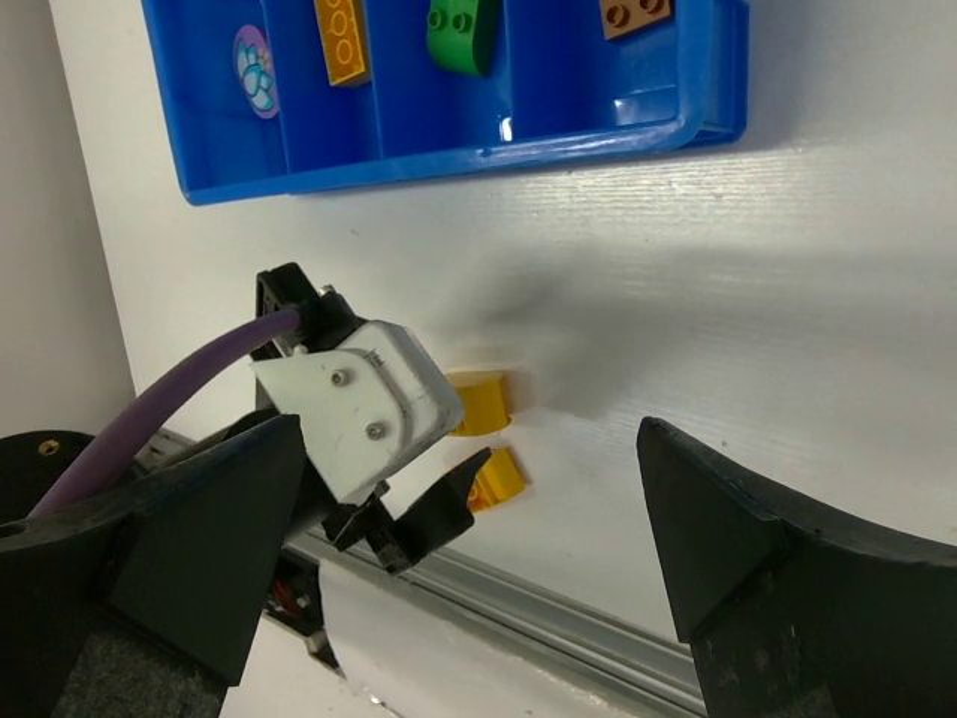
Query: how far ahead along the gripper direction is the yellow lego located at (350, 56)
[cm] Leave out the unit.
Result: 28.1
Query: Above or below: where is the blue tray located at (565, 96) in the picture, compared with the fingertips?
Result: above
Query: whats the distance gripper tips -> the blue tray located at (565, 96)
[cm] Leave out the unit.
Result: 20.5
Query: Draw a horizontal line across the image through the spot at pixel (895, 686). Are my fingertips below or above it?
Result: above
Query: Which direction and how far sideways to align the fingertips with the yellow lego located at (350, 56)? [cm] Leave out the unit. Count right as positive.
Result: -8.1
